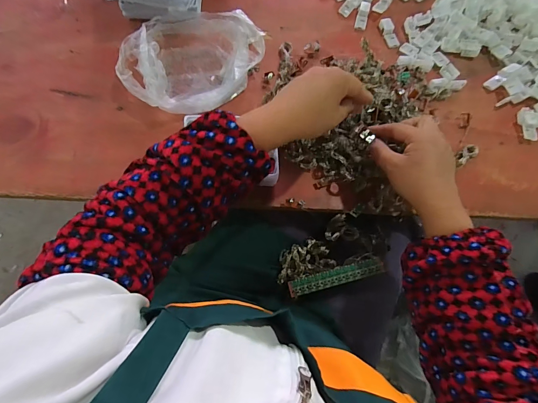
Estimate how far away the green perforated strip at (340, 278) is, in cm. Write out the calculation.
Endpoints: (288, 290), (383, 263)
Real span: about 13.3 cm
Span in the image = sqrt((383 - 288)^2 + (290 - 263)^2) = 99 px
Focal length: about 310 px
Depth = focal length * real span / span in the image = 310 * 13.3 / 99 = 41.6 cm
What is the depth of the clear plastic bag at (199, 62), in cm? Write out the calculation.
Endpoints: (115, 70), (265, 53)
Real span: about 22.7 cm
Span in the image = sqrt((265 - 115)^2 + (70 - 53)^2) = 151 px
Depth = focal length * real span / span in the image = 310 * 22.7 / 151 = 46.6 cm
